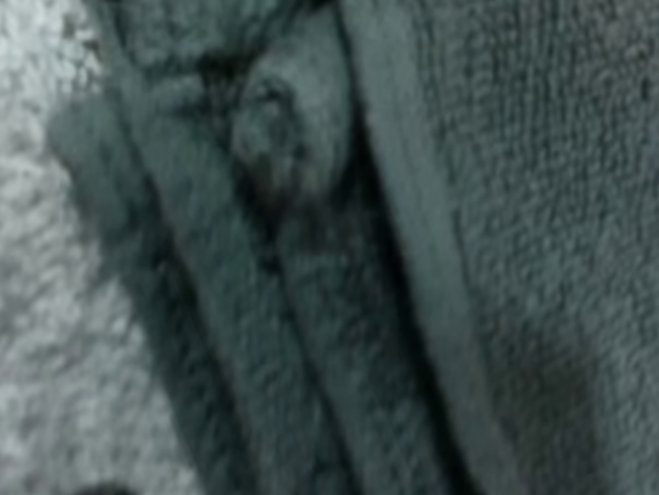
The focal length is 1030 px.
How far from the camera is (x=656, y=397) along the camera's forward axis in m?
0.142

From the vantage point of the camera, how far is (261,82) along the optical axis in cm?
9.7

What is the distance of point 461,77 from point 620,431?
59 mm

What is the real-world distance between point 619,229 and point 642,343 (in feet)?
0.059

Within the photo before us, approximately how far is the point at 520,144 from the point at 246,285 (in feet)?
0.119

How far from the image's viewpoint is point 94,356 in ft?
0.366

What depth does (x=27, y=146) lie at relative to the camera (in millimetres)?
103

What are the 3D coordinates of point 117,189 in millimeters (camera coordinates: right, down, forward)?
(-22, -6, 109)

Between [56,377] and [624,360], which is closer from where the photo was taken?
[56,377]

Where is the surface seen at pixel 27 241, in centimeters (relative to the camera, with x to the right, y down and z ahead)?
(-2.9, -0.1, 10.4)

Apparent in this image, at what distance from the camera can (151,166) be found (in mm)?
101

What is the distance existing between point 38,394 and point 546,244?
2.31 inches

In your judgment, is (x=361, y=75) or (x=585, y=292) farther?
(x=585, y=292)

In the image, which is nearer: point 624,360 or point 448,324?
point 448,324

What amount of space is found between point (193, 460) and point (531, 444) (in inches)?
1.62

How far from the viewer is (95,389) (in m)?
0.113

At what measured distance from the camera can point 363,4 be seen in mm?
98

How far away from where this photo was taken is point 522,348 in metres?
0.122

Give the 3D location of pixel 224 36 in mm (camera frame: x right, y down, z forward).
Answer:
(-10, -20, 97)

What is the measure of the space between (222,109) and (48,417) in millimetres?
37

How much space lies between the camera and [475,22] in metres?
0.107
